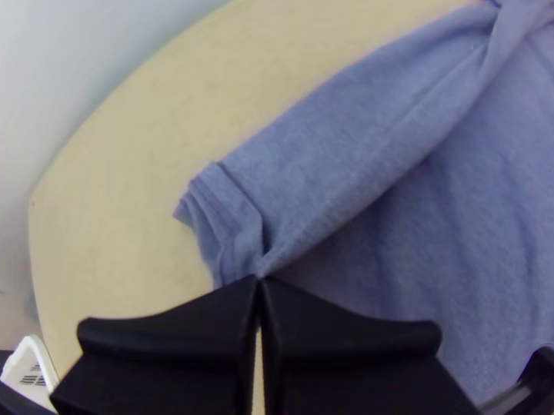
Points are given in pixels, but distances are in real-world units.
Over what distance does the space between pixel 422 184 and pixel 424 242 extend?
3.5cm

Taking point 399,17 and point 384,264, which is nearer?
point 384,264

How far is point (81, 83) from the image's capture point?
276 millimetres

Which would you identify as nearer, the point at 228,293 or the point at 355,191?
the point at 228,293

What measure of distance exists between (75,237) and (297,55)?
0.296 metres

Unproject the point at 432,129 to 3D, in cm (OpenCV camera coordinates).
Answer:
(9.6, -4.8, 13.8)

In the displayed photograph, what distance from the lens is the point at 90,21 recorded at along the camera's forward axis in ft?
0.714

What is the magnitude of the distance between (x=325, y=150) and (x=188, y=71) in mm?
191

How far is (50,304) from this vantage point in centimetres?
21.9

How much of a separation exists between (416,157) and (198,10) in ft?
1.204

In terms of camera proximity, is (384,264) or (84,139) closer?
(384,264)

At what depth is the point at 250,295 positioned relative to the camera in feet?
0.246

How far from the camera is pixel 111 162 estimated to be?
0.245 m

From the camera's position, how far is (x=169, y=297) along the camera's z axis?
0.574 ft

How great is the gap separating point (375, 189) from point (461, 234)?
60mm

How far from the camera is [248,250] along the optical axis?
0.149 m

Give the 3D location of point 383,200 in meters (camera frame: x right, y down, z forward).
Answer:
(0.062, -0.004, 0.146)

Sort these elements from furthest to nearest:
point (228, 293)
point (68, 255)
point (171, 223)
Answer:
point (68, 255) → point (171, 223) → point (228, 293)

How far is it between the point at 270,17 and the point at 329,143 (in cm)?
19.6

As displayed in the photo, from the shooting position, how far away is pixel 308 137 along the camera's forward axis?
0.556ft

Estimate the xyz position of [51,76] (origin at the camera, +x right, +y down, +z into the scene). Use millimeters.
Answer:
(-307, -187, 234)

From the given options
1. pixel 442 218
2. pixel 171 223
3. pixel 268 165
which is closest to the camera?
pixel 442 218

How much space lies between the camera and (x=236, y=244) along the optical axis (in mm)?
154
